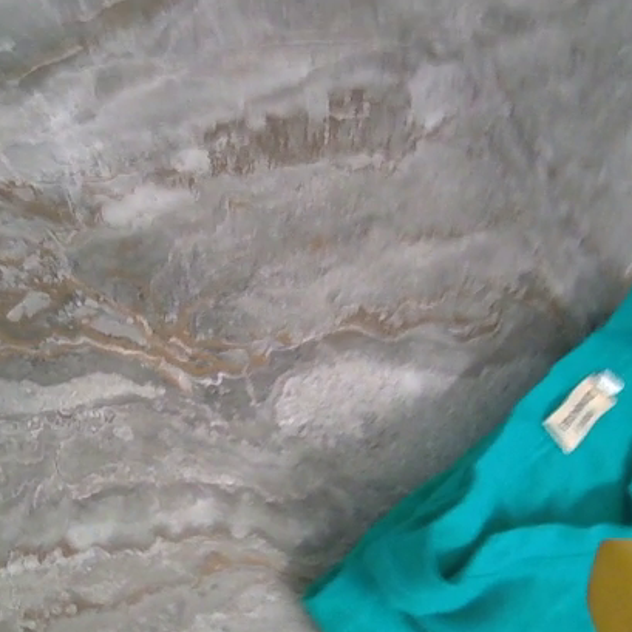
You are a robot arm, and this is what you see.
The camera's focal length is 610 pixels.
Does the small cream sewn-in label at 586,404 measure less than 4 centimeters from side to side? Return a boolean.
true
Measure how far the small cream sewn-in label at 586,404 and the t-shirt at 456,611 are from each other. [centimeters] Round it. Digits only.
10
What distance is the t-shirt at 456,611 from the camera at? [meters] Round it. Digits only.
0.22
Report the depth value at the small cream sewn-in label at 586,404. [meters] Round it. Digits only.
0.26
